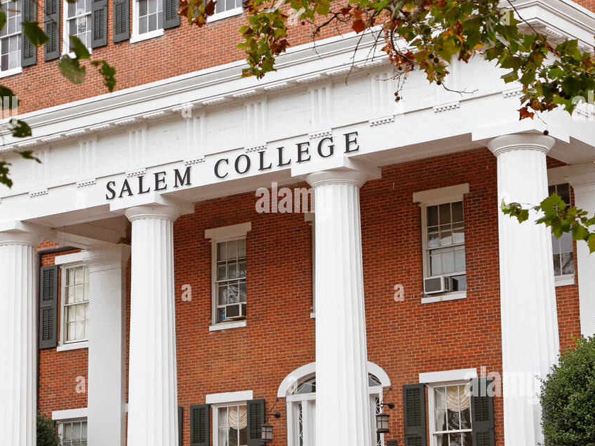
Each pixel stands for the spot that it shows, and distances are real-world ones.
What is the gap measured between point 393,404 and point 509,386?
5.08 meters

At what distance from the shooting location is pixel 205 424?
27014mm

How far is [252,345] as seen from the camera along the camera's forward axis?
88.0 ft

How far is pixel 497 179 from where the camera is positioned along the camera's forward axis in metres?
23.5

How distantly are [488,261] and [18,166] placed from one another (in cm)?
1071

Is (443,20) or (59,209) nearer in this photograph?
(443,20)

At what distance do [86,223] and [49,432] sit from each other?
486 cm

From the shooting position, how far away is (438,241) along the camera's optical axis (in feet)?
81.5

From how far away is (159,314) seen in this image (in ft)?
80.2

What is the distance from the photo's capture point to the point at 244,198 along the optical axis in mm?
27581

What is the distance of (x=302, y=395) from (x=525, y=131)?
838 centimetres

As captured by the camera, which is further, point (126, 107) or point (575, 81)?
point (126, 107)

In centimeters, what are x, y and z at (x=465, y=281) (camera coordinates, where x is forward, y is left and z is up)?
(2424, -336, -117)

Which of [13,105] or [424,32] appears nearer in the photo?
[424,32]

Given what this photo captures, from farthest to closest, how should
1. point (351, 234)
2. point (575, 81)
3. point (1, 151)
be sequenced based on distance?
point (1, 151), point (351, 234), point (575, 81)

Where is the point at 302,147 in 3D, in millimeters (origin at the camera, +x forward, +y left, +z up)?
(23109, -94, 1438)

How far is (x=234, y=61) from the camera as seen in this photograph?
26.6m

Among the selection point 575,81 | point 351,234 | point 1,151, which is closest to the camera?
point 575,81

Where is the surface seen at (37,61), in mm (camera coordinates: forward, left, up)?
(31051, 6628, 4117)

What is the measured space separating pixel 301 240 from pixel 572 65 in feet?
48.1

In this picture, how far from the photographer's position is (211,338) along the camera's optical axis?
2747cm

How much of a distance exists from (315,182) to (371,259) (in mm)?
3416

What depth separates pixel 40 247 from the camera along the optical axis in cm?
3088
